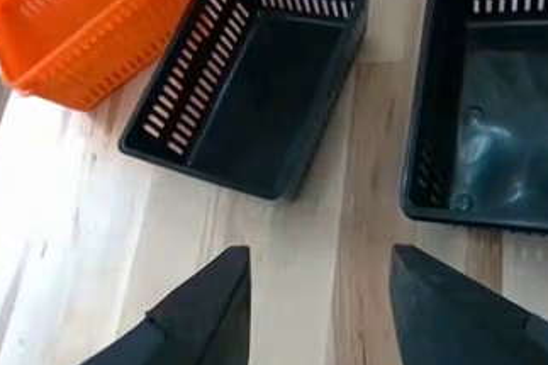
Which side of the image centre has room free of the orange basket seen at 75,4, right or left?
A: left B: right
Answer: B
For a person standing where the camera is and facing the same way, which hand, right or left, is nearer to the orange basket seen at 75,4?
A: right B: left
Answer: B
